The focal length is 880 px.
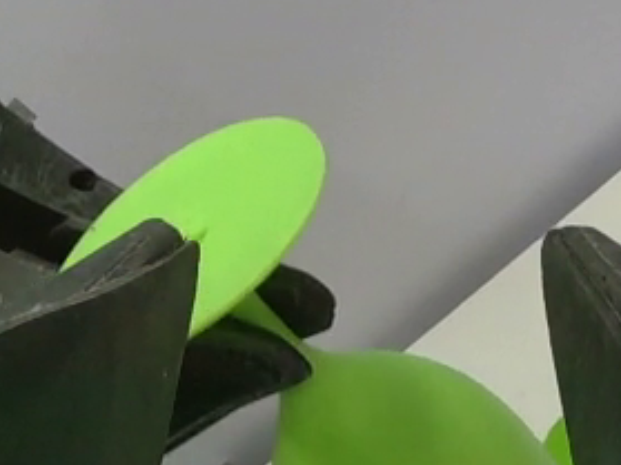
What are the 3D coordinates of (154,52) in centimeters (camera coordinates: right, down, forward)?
(-12.2, -14.3, 68.9)

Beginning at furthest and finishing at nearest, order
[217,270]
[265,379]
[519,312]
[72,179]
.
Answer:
[519,312] → [72,179] → [265,379] → [217,270]

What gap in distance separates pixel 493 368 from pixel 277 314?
57.8 cm

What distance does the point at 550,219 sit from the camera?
2.892 ft

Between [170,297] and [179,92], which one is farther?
[179,92]

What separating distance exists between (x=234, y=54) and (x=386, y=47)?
133 mm

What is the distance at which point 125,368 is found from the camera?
0.373 ft

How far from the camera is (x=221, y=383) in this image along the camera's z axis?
0.230m

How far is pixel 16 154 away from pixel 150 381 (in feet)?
0.478

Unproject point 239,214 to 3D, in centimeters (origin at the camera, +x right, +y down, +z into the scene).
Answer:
(-1.5, -0.4, 19.3)

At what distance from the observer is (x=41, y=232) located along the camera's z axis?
9.85 inches

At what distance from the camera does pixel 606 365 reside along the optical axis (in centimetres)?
11.2

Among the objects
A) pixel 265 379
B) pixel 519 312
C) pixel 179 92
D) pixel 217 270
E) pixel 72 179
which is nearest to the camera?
pixel 217 270

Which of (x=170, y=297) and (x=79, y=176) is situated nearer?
(x=170, y=297)

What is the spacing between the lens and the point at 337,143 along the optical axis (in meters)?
0.771

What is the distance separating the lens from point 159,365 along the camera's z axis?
13.1 cm

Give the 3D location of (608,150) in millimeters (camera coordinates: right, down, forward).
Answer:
(304, -83, 867)

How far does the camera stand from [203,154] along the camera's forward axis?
22.4 centimetres

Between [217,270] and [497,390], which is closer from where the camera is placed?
[217,270]

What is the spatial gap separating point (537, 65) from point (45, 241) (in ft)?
2.100

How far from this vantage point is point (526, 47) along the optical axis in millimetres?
788

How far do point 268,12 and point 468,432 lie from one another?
0.529 m

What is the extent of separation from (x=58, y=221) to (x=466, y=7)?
579 mm
